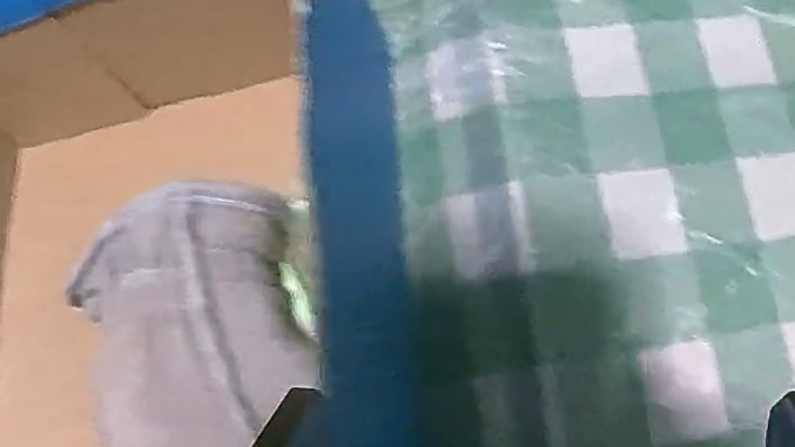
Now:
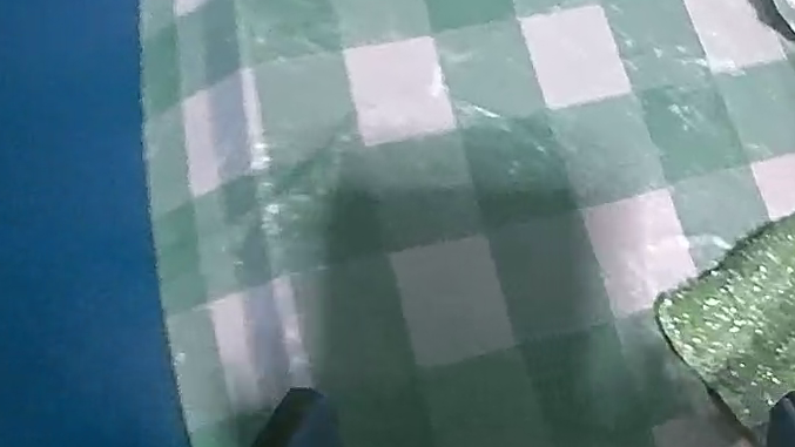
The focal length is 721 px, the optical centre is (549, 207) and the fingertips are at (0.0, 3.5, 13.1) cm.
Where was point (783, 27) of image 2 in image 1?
out of view
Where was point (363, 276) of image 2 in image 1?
[613, 369]
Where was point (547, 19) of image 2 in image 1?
[758, 162]
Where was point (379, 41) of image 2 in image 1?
[625, 169]
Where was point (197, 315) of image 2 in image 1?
[460, 388]
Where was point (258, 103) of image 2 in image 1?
[526, 213]
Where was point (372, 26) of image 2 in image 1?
[618, 155]
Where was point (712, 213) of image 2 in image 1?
out of view
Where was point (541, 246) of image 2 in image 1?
[751, 353]
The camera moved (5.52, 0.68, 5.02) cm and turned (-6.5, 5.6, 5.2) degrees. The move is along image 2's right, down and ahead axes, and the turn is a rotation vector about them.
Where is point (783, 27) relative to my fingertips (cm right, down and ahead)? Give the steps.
In image 1: out of view, so can't triangulate
Depth ~ 24.7 cm
Right of the camera ~ 8.5 cm
Down from the camera ~ -6.6 cm
From the fingertips = (right, down, depth) - fingertips = (8.5, -6.6, 24.7) - (0.0, 3.5, 13.1) = (8.5, -10.1, 11.6) cm
If I closed now, would that point be between the fingertips? no
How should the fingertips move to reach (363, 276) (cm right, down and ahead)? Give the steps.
In image 1: (613, 369)
Lens distortion: small
Without the rotation = (613, 369) rotated by (6.5, -5.6, -5.2) degrees = (552, 281)
Shift in x = 552 - 363 = 189 px
Pixels from centre = 552 - 549 = 3 px
Depth = (focal length * move right - pixels from centre * move ahead) / shift = (721 * 5.52 - 3 * 5.02) / 189 = (3979.92 - 15.06) / 189 = 3964.86 / 189 = 21.0 cm
Right of the camera = (x - centre x) * depth / focal length = (363 - 549) * 21.0 / 721 = -5.4 cm
Down from the camera = (y - centre y) * depth / focal length = (276 - 207) * 21.0 / 721 = 2.0 cm
From the fingertips = (right, down, depth) - fingertips = (-5.4, 2.0, 21.0) - (0.0, 3.5, 13.1) = (-5.4, -1.5, 7.9) cm
If I closed now, would that point be between the fingertips? no
